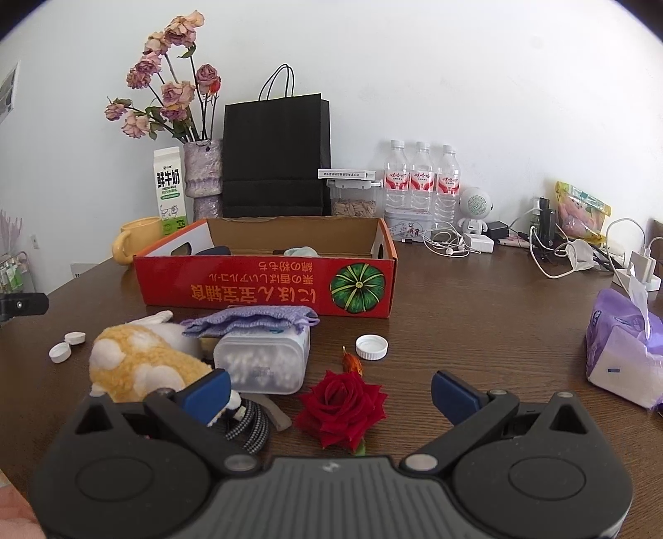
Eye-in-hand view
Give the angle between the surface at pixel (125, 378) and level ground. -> roughly 58 deg
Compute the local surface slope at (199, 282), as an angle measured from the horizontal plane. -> roughly 87 deg
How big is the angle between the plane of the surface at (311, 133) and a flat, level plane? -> roughly 89 deg
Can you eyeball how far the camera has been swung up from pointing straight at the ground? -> roughly 69 deg
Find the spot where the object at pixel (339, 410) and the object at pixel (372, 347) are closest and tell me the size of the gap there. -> roughly 67mm
